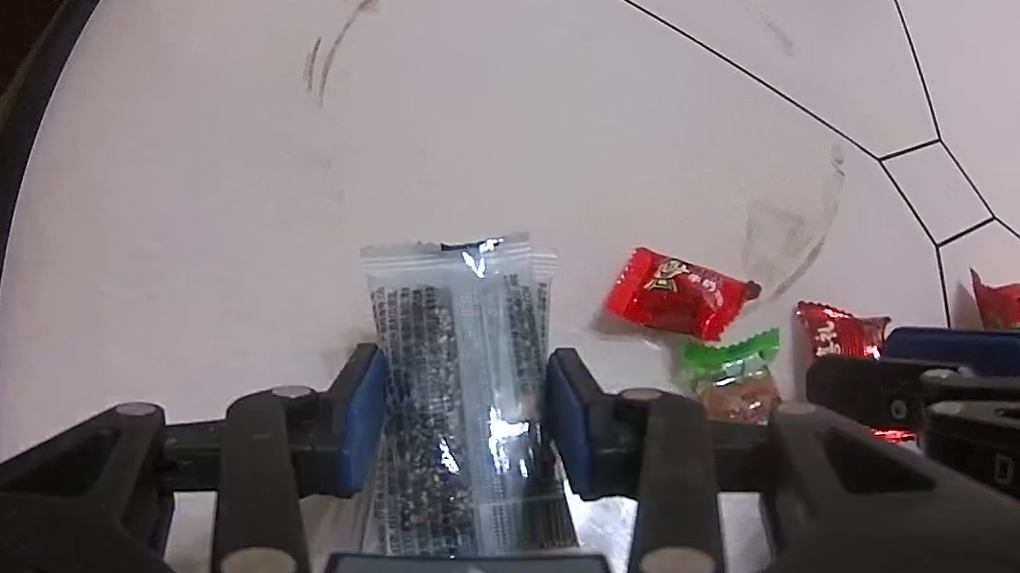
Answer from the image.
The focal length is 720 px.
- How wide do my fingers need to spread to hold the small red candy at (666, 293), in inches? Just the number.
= 0.8
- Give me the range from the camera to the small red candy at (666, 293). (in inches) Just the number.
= 8.0
